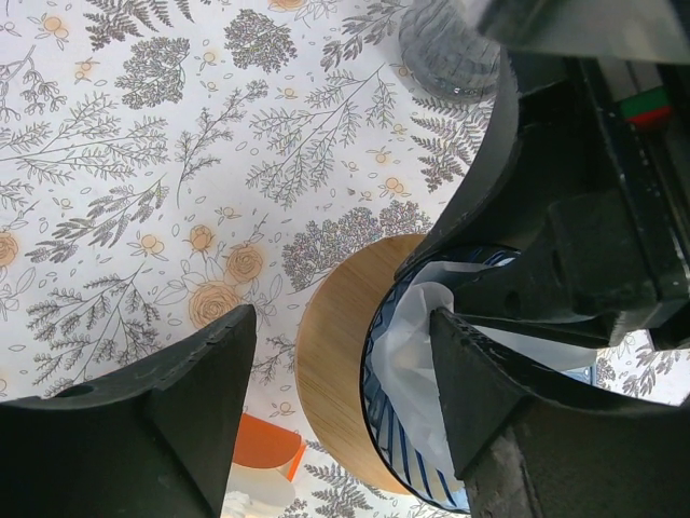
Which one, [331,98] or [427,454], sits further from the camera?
[331,98]

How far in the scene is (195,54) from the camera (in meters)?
0.35

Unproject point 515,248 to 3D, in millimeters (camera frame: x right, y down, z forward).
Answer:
(62, -5, 155)

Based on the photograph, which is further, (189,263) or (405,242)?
(189,263)

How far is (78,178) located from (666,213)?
0.36 metres

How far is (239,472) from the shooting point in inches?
8.60

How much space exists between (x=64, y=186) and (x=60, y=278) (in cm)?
7.1

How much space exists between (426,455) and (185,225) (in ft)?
0.85

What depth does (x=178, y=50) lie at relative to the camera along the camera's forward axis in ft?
1.14

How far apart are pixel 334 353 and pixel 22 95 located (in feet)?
1.07

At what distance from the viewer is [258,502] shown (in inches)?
7.98

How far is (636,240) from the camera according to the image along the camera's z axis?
0.07 metres

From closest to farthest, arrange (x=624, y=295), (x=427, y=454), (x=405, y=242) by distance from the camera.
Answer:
(x=624, y=295)
(x=427, y=454)
(x=405, y=242)

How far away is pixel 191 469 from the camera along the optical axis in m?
0.09

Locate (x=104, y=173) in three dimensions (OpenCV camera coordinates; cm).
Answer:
(-18.8, -7.0, 32.3)

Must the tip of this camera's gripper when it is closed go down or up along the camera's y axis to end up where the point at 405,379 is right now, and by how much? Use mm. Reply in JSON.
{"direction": "down", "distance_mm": 22}

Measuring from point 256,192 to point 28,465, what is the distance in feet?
1.01

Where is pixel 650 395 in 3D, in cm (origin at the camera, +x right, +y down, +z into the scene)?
(27.7, 12.1, 37.9)

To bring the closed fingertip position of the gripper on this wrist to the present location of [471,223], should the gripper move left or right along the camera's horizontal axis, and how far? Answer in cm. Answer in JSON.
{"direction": "right", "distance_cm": 4.2}

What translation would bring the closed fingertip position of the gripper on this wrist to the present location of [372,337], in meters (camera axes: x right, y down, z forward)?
(0.011, 0.007, 0.001)

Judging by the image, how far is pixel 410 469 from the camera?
0.467ft

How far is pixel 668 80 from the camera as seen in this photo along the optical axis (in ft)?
0.23

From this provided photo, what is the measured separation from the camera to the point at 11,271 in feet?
0.99

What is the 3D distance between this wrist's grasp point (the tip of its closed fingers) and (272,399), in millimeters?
199

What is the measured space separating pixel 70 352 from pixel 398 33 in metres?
0.38

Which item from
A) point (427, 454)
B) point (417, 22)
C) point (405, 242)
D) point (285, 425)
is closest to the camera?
point (427, 454)

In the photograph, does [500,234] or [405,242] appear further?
[405,242]
